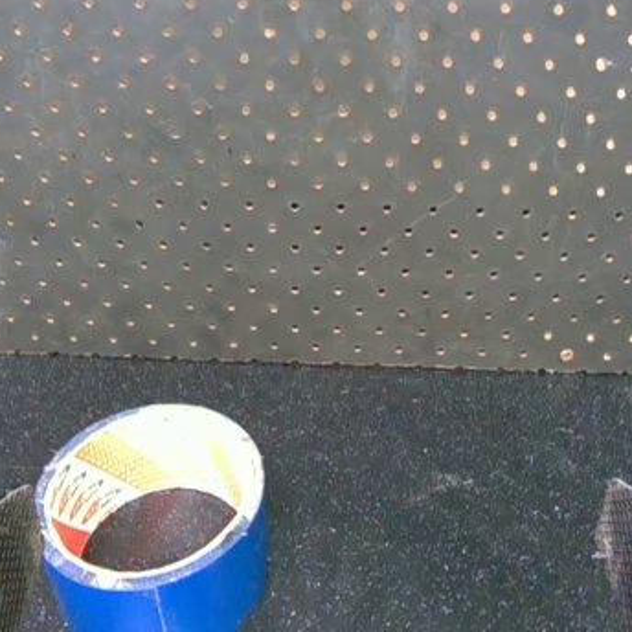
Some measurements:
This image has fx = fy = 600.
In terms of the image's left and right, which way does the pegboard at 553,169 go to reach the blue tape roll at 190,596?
Left
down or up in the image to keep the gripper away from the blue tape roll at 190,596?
Up
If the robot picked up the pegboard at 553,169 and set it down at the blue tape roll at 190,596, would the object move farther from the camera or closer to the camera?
Closer
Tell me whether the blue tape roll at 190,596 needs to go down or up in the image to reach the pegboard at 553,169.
Up
